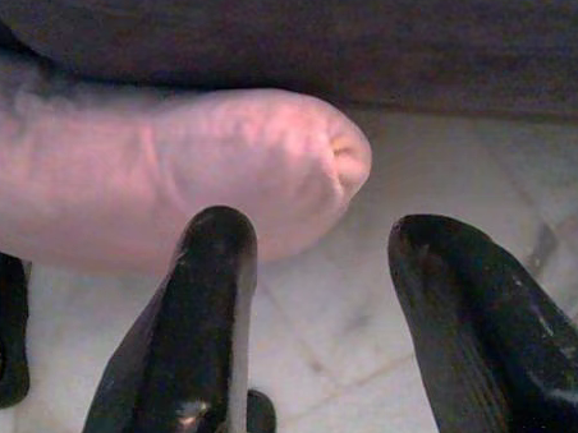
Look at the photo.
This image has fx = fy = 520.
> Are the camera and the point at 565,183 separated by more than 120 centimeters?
nope
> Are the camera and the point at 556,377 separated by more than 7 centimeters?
nope
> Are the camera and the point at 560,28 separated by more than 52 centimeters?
nope
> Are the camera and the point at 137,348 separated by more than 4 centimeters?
yep
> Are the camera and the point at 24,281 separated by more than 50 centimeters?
yep
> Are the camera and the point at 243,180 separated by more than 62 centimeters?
nope
